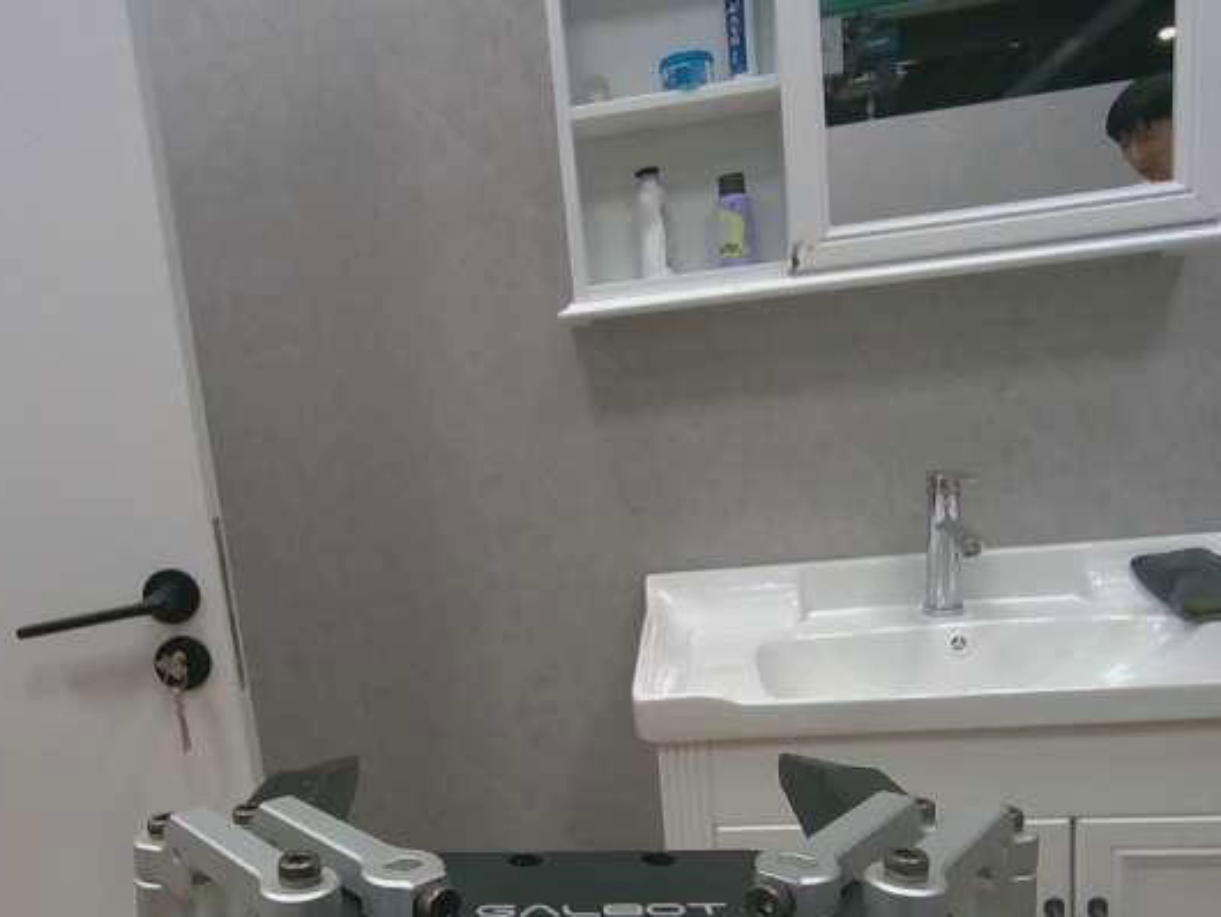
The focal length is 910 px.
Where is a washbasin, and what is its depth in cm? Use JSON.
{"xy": [784, 650], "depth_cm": 115.4}
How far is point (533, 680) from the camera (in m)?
1.385
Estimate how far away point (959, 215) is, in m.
1.070
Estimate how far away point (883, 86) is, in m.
1.075
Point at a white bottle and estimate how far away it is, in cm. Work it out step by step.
Position in the image: (650, 224)
Endpoints: (646, 169), (656, 275)
Apparent size = sqrt((656 - 646)^2 + (275 - 169)^2) = 106 px
Actual size ≈ 14.0 cm
Distance = focal length * actual size / apparent size = 910 * 14.0 / 106 = 120.2 cm
